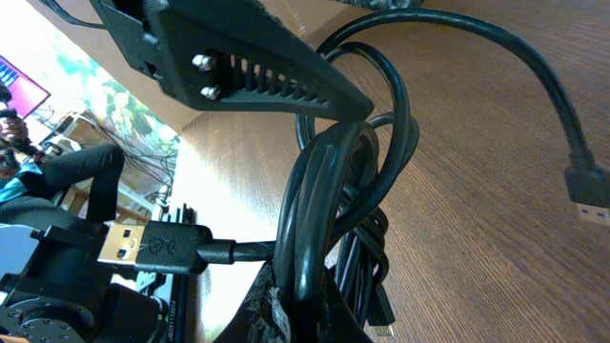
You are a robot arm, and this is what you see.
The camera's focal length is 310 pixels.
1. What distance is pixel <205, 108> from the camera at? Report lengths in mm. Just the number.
134
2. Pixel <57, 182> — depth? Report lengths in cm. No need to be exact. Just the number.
143
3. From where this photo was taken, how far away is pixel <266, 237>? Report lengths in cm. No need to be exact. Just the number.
38
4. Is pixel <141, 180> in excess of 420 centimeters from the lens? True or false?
false
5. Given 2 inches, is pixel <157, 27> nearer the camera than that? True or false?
false
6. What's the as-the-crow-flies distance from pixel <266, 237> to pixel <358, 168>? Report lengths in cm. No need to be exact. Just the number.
28
